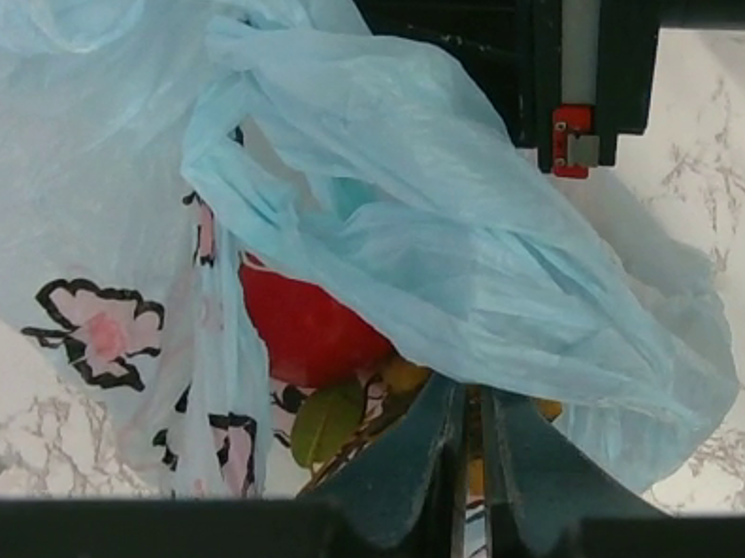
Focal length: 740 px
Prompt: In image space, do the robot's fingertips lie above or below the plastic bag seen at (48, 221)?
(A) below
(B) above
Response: (A)

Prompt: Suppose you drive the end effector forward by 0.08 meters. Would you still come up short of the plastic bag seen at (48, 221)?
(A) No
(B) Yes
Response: (A)

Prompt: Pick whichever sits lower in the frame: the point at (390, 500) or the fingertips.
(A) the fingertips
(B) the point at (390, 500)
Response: (B)

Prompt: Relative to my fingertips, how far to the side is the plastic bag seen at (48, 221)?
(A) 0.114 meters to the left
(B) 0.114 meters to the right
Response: (A)

